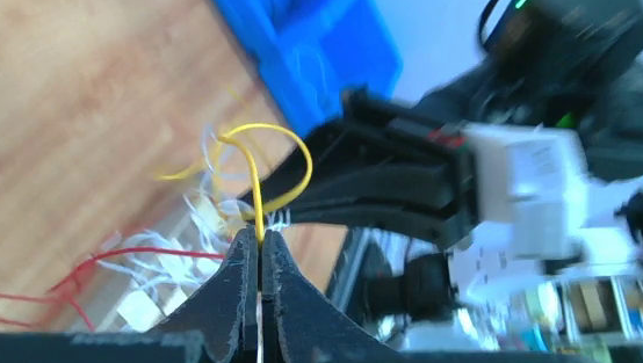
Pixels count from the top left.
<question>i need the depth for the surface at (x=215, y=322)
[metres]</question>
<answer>0.078 m</answer>
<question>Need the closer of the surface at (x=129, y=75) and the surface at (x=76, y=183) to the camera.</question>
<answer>the surface at (x=76, y=183)</answer>
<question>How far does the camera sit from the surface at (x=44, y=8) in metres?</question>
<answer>0.408 m</answer>
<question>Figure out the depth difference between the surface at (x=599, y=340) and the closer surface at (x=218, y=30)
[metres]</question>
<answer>3.660 m</answer>
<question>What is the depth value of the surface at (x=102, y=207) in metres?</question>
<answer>0.407 m</answer>
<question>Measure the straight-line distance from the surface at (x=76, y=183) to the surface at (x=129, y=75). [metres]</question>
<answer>0.134 m</answer>
